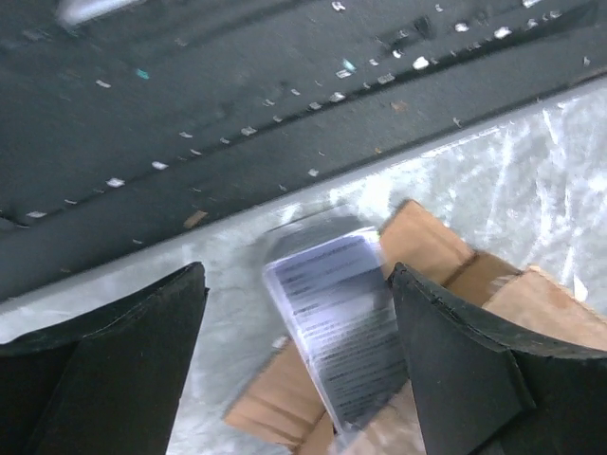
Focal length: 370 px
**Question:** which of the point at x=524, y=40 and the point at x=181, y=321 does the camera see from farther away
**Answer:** The point at x=524, y=40

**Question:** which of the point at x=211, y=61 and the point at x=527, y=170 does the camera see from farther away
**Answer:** The point at x=527, y=170

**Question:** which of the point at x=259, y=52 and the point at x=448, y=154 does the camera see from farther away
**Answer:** The point at x=448, y=154

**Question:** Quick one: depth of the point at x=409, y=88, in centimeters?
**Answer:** Approx. 16.8 centimeters

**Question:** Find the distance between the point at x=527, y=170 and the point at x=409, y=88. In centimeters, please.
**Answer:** Approx. 7.6 centimeters

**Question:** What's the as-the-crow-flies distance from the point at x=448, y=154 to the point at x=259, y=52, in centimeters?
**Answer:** Approx. 9.8 centimeters

